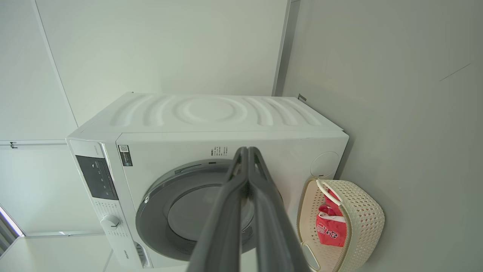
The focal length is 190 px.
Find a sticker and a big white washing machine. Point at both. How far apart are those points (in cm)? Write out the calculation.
Sticker: pixel (125, 154), depth ≈ 44.5 cm
Big white washing machine: pixel (153, 148), depth ≈ 45.1 cm
Difference across the image ≈ 6.7 cm
Depth difference = 45.1 − 44.5 = 0.6 cm
Total distance = √(difference across the image² + depth difference²) = √(6.7² + 0.6²) = 6.7 cm
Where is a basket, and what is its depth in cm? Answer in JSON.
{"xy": [329, 258], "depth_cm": 57.5}
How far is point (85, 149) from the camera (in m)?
0.428
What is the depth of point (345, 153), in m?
0.579
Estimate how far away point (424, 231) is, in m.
0.359
